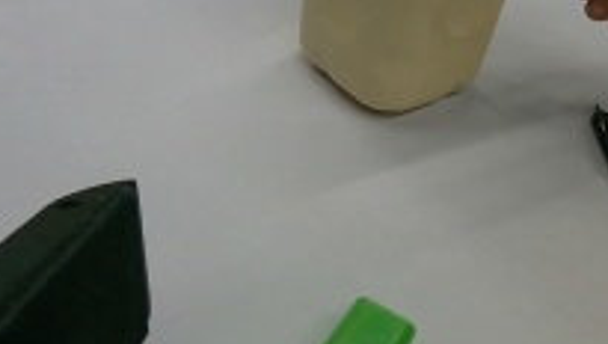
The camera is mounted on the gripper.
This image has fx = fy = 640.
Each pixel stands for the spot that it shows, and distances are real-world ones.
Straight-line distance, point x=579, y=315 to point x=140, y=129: 0.205 m.
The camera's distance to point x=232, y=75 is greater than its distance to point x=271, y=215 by 0.074 m.
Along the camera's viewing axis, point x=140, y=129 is 0.299 m out.
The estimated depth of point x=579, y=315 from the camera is 0.247 m.
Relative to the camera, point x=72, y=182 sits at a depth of 0.268 m.
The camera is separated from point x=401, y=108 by 0.323 m.
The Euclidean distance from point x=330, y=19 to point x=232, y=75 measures 0.061 m.
